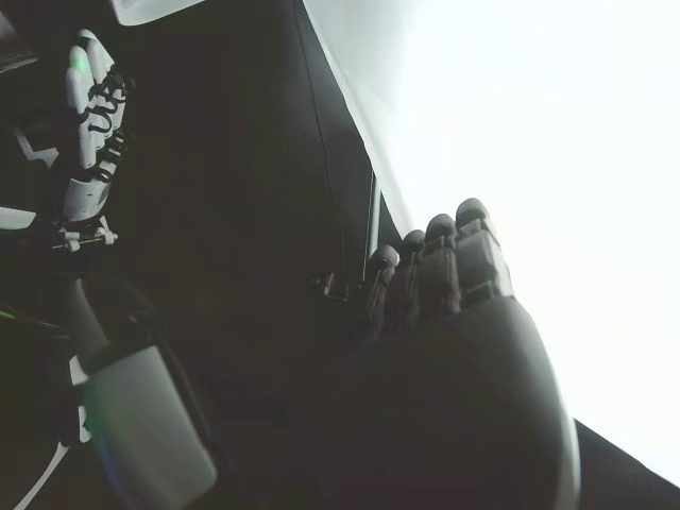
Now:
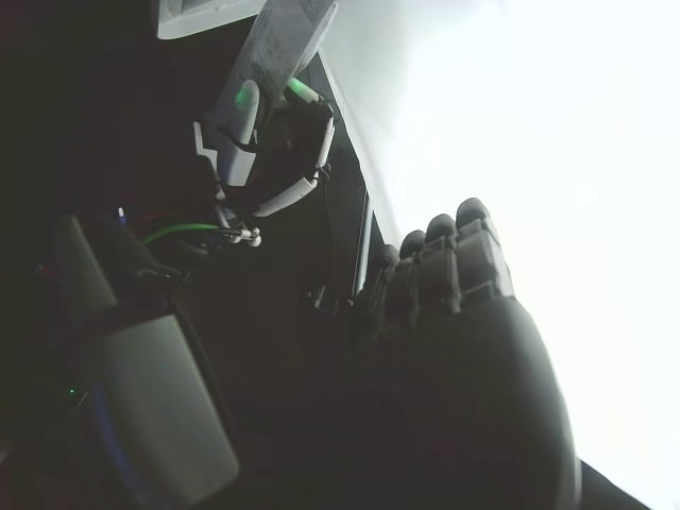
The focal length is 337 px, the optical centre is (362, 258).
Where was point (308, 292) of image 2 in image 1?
[316, 279]
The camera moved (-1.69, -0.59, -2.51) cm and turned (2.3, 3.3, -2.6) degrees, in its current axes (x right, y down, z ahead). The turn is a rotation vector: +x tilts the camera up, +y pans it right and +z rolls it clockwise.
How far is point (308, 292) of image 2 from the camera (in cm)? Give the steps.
Same point in image 1: (316, 279)
Lens distortion: small
Corrected for the turn = (316, 279) rotated by (-2.3, -3.3, 2.6) degrees = (295, 290)
Parallax in x = 295 - 308 = -13 px
Pixels from centre = 295 - 362 = -67 px
Depth = (focal length × move right - pixels from centre × move ahead) / parallax = (337 × (-1.69) - (-67) × (-2.51)) / (-13) = (-569.53 - 168.17) / (-13) = -737.7 / (-13) = 56.7 cm
